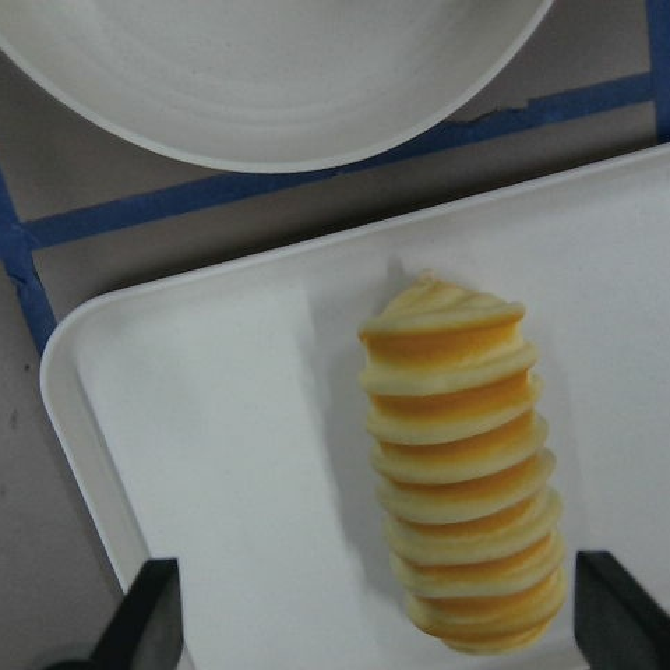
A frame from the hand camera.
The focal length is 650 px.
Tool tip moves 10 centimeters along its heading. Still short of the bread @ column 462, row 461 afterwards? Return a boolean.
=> False
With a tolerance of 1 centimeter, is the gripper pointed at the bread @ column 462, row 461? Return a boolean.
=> False
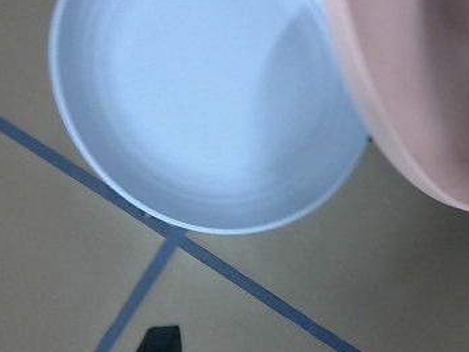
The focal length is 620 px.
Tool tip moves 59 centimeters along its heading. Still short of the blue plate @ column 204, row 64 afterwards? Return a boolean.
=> False
